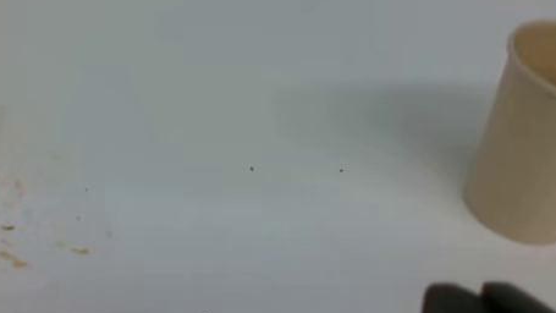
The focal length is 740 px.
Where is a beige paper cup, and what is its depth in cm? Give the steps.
Location: (521, 184)
Edges: (519, 28), (519, 240)
Size in the image = 240 - 28 = 212 px
Physical size ≈ 10.2 cm
Distance = focal length × physical size / size in the image = 740 × 10.2 / 212 = 35.6 cm
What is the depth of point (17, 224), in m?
0.330
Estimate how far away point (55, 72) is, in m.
0.418
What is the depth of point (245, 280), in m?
0.324
